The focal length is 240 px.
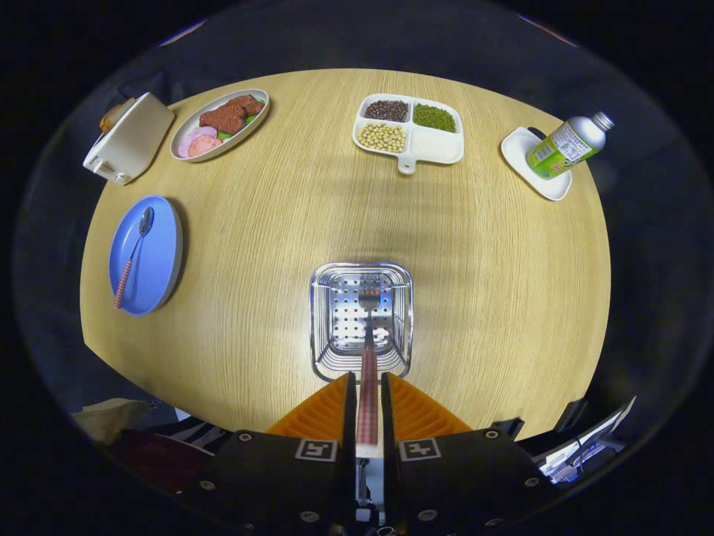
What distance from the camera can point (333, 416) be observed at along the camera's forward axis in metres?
0.090

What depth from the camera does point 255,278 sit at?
0.899 feet

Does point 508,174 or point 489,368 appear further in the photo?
point 508,174

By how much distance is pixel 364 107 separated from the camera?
0.287m

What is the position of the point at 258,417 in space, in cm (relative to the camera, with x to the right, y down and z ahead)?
(-13.5, 22.4, 24.6)

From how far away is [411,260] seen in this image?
0.891ft

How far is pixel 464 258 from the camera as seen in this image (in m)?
0.270

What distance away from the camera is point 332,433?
0.250 feet

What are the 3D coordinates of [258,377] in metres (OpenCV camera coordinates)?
(-0.123, 0.153, 0.254)

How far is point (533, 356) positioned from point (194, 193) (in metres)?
0.564

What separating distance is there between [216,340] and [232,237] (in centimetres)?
15.3

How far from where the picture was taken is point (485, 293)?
10.39 inches

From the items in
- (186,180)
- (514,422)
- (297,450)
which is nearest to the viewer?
(297,450)

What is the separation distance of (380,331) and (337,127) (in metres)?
0.322

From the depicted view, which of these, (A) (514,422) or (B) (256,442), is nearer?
(B) (256,442)

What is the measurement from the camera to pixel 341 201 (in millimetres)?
284

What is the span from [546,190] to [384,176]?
0.834 ft

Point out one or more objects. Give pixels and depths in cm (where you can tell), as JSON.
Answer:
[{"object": "spoon", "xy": [133, 257]}, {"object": "white toaster", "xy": [128, 141]}, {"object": "fork", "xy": [368, 350]}, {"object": "wire cutlery holder", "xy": [361, 320]}, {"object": "small white dish", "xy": [518, 149], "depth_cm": 28.2}, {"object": "round wooden table", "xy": [481, 298], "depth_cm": 26.3}]
